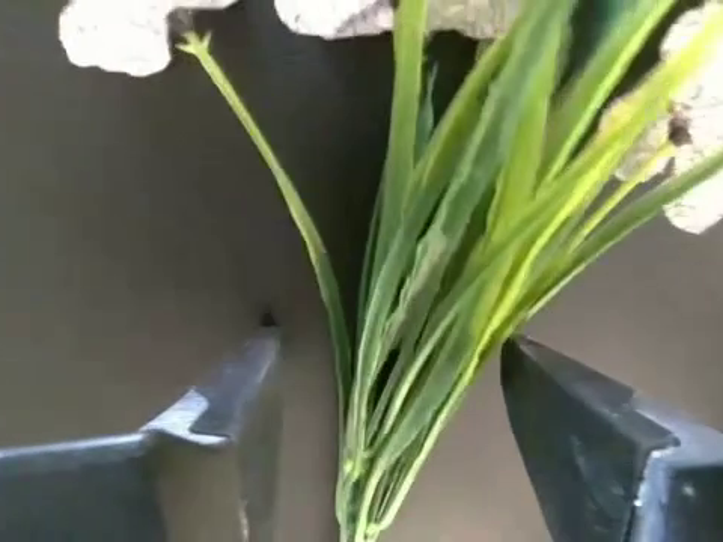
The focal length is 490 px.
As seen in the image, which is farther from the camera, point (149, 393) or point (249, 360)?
point (149, 393)

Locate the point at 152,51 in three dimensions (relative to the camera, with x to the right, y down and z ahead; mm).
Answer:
(-37, -39, 87)

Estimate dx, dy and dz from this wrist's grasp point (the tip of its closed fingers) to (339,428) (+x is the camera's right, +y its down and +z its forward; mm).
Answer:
(-20, 24, 23)

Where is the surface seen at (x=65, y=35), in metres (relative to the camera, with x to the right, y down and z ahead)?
(-0.051, -0.040, 0.085)

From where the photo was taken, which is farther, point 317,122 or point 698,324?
point 698,324

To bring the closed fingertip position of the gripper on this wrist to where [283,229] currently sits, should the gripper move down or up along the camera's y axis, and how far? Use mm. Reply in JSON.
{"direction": "up", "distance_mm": 27}

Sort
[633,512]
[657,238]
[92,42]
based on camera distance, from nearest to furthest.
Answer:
[633,512]
[92,42]
[657,238]

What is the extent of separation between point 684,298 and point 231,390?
0.375ft

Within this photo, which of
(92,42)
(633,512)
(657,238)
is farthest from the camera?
(657,238)

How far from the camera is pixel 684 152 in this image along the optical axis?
0.097 metres

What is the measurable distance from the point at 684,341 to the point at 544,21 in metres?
0.096

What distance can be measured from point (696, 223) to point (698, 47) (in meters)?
0.042

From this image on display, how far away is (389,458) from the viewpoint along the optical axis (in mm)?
114

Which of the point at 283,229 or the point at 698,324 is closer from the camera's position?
the point at 283,229

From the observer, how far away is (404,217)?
0.093 metres

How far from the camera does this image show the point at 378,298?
100 mm

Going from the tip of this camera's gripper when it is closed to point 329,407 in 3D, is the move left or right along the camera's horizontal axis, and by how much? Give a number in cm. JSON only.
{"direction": "left", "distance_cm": 2.3}

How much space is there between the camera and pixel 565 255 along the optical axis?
0.100 meters

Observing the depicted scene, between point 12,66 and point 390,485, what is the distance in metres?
0.119

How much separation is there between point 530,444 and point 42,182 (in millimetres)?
107

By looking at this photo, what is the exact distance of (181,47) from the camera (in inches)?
3.44

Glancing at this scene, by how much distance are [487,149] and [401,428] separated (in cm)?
6.3

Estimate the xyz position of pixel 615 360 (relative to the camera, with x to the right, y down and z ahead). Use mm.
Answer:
(69, 25, 131)

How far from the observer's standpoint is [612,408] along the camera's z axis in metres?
0.071

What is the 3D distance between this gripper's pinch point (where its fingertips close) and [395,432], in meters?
0.020

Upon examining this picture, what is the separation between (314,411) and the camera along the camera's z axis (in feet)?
0.421

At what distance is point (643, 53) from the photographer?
0.089 m
